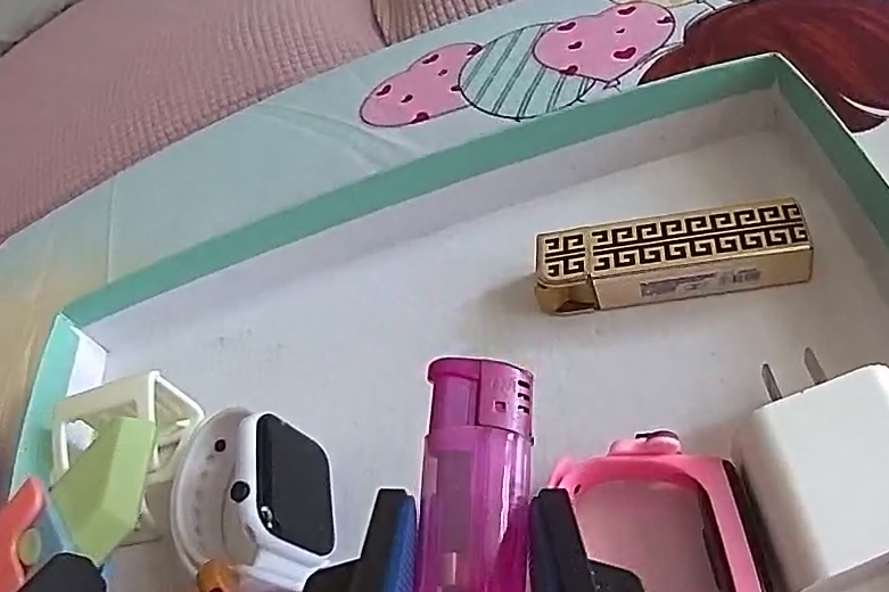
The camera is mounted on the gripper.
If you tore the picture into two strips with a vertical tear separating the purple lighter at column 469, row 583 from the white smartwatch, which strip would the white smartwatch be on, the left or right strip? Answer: left
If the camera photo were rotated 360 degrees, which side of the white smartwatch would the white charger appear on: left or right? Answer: right
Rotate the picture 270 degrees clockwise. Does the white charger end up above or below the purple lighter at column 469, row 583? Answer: above
